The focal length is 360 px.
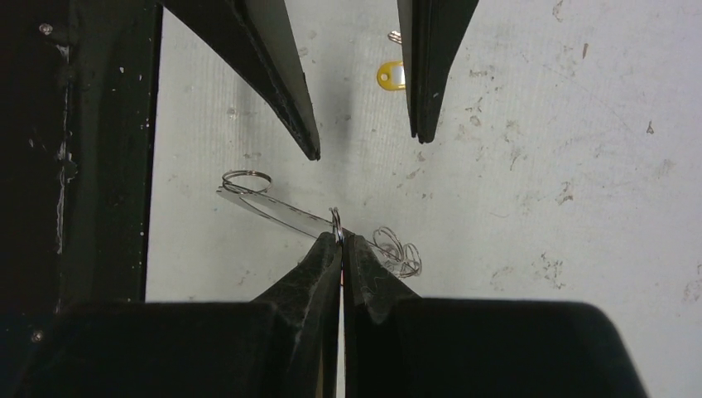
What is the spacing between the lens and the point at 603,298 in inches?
12.94

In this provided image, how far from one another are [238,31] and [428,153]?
0.739 feet

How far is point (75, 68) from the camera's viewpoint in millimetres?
272

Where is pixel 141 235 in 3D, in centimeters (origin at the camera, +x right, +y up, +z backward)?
(-16.8, -3.0, -29.1)

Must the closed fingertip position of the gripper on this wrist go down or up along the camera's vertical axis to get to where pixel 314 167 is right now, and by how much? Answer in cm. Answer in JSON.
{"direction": "up", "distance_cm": 4.3}

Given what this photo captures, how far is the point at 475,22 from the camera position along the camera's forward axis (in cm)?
29.3

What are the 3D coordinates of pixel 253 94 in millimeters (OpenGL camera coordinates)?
(-76, 83, -286)

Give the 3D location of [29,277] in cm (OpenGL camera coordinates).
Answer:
(-25.6, -6.3, -28.5)

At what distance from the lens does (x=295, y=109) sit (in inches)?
5.04

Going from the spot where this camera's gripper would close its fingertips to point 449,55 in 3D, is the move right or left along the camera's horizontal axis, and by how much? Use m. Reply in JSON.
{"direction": "right", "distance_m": 0.035}

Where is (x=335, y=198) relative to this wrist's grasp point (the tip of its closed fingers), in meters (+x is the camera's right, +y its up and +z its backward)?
(-0.008, 0.018, -0.151)

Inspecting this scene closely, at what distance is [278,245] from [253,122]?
0.103 meters

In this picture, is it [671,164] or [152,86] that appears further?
[671,164]

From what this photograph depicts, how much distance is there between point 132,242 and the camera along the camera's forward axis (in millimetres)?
291

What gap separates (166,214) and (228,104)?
103 millimetres

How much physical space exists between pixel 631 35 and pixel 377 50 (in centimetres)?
22.0

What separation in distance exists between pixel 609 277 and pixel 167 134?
1.331 ft

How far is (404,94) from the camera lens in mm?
295

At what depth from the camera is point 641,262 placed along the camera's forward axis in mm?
328

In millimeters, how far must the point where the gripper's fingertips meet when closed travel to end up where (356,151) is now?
159

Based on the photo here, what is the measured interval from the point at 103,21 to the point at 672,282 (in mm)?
538

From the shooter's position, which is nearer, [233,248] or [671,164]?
[233,248]

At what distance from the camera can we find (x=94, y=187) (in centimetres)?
28.3

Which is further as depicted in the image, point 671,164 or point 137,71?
point 671,164

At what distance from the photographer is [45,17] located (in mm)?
266
